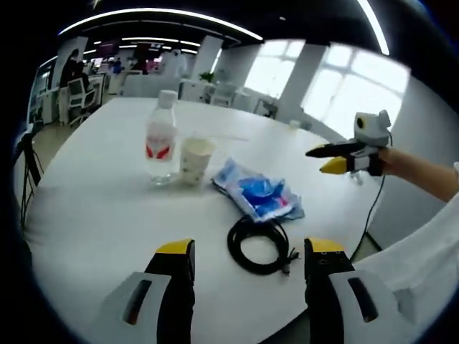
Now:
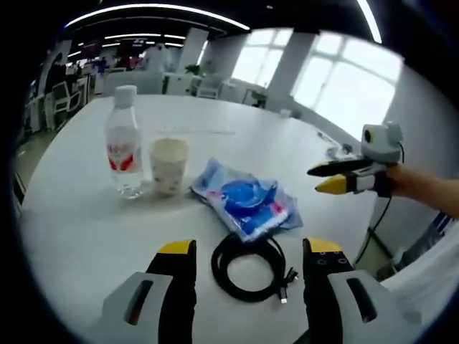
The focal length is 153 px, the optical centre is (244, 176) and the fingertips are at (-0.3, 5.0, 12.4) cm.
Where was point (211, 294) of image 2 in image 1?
[226, 264]
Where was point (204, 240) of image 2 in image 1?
[221, 221]
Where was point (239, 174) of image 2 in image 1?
[252, 174]
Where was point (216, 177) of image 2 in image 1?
[232, 174]
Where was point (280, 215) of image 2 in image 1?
[285, 207]
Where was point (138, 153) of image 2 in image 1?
[173, 146]
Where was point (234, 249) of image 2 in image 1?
[247, 229]
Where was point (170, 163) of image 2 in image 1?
[200, 156]
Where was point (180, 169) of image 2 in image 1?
[206, 162]
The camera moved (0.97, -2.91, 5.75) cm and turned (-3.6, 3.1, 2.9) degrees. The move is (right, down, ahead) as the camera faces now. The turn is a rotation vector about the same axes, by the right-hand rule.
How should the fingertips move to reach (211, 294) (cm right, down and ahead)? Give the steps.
In image 1: (226, 264)
Lens distortion: too large to triangulate
Depth ≈ 14.7 cm
Right of the camera ≈ -4.1 cm
Down from the camera ≈ 14.8 cm
From the fingertips = (right, down, depth) - fingertips = (-4.1, 14.8, 14.7) - (-0.3, 5.0, 12.4) = (-3.8, 9.8, 2.3) cm
Would the fingertips close on that exact spot? no
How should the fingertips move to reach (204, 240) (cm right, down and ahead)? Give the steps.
In image 1: (221, 221)
Lens distortion: too large to triangulate
Depth ≈ 20.7 cm
Right of the camera ≈ -6.0 cm
Down from the camera ≈ 9.5 cm
From the fingertips = (right, down, depth) - fingertips = (-6.0, 9.5, 20.7) - (-0.3, 5.0, 12.4) = (-5.7, 4.5, 8.3) cm
Would the fingertips close on that exact spot? no
